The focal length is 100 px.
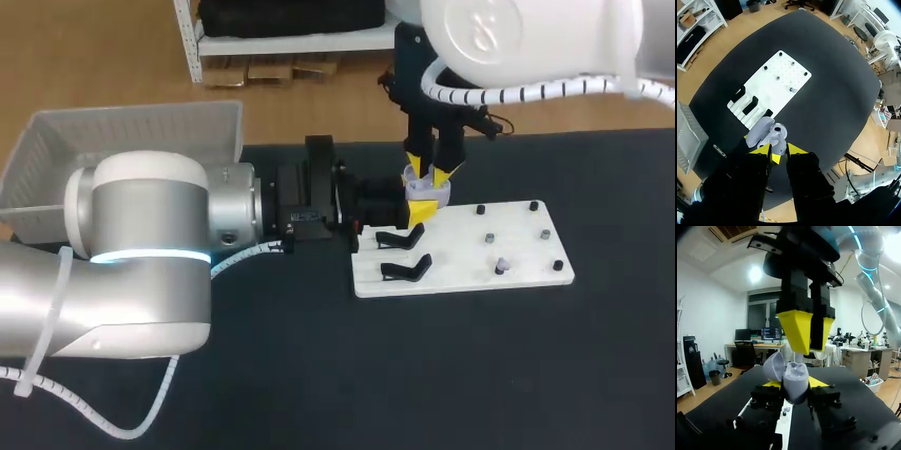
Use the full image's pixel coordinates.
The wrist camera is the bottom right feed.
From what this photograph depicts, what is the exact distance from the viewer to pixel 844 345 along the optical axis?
1653 millimetres

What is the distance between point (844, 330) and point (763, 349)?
7.907 ft

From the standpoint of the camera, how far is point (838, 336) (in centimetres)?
164.9

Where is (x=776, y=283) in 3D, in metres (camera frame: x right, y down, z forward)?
(-0.413, -1.661, 2.665)

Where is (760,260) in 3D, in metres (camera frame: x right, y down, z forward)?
(-0.627, -1.616, 1.508)

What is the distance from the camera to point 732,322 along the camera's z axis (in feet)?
8.828

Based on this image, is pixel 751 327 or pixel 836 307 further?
pixel 751 327

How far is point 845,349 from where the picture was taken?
1.449 meters

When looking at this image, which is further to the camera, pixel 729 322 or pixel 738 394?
pixel 729 322

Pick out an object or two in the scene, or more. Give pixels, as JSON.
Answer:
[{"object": "case", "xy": [795, 377]}]

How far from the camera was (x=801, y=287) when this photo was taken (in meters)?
0.070

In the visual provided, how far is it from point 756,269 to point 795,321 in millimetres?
2519

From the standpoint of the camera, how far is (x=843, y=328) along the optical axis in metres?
2.598

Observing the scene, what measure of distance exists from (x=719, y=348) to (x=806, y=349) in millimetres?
2844

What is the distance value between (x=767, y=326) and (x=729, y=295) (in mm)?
1666

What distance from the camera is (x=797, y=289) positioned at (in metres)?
0.068

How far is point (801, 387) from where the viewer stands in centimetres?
8.0

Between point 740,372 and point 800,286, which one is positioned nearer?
point 800,286
